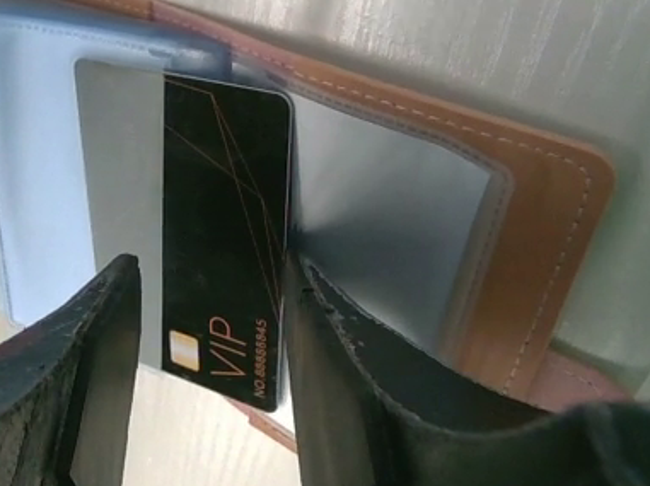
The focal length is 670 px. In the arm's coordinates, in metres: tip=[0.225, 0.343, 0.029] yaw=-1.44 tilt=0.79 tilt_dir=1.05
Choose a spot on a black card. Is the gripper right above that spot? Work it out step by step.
Black card: pixel (227, 224)
Where the gripper would land: (231, 254)
Offset right in the picture ≈ -0.001 m
Offset up in the picture ≈ 0.007 m
Picture right, in the arm's axes = (cos(yaw), sin(yaw)) = (cos(-1.44), sin(-1.44)) = (0.130, -0.991)
Picture up, in the arm's axes = (-sin(yaw), cos(yaw)) = (0.991, 0.130)
Move = offset right × picture right + offset up × picture up = -0.001 × (0.130, -0.991) + 0.007 × (0.991, 0.130) = (0.007, 0.002) m
Target = tip + move = (0.225, 0.343) + (0.007, 0.002) = (0.232, 0.345) m
Length of the move = √(0.007² + 0.002²) = 0.007 m
Lined up (within 0.02 m)? 0.007 < 0.02, so yes
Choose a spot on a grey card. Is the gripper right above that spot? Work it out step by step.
Grey card: pixel (120, 145)
Where the gripper would land: (231, 254)
Offset right in the picture ≈ -0.029 m
Offset up in the picture ≈ 0.021 m
Picture right, in the arm's axes = (cos(yaw), sin(yaw)) = (cos(-1.44), sin(-1.44)) = (0.130, -0.991)
Picture up, in the arm's axes = (-sin(yaw), cos(yaw)) = (0.991, 0.130)
Move = offset right × picture right + offset up × picture up = -0.029 × (0.130, -0.991) + 0.021 × (0.991, 0.130) = (0.017, 0.031) m
Target = tip + move = (0.225, 0.343) + (0.017, 0.031) = (0.242, 0.374) m
Length of the move = √(0.017² + 0.031²) = 0.035 m
Lined up (within 0.02 m)? 0.035 ≥ 0.02, so no
